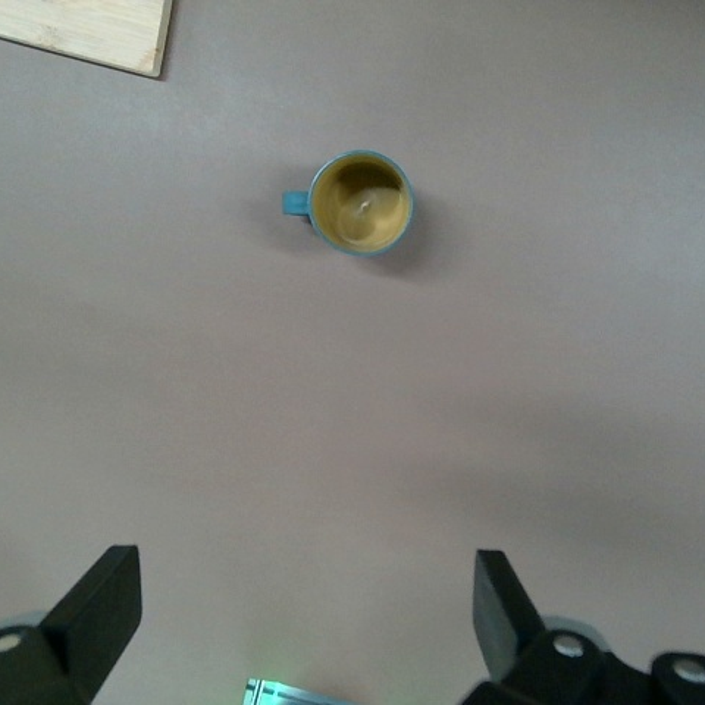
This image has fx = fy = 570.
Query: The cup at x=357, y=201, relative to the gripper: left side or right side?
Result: Right.
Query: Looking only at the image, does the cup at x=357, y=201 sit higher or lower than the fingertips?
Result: Higher.
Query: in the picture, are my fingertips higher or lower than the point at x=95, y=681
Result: Higher.
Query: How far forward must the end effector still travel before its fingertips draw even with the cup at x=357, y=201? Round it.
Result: 0.40 meters.
